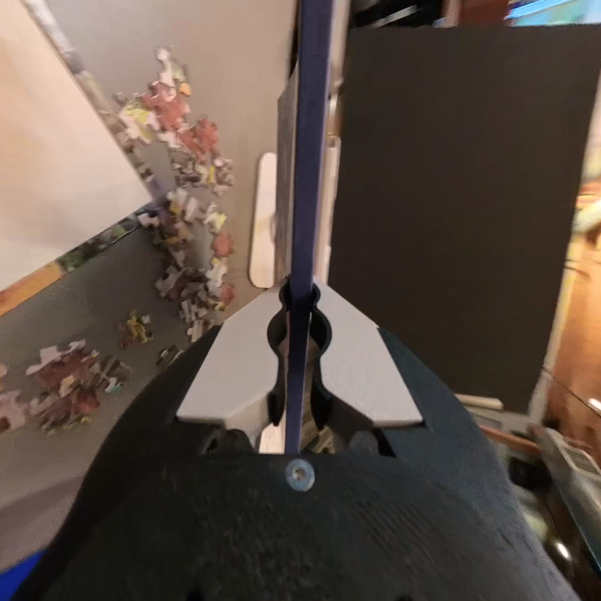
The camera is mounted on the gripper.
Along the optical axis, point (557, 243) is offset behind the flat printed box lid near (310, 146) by 21 cm.
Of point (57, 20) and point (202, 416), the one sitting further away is point (57, 20).
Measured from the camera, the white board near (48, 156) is 20 cm away.
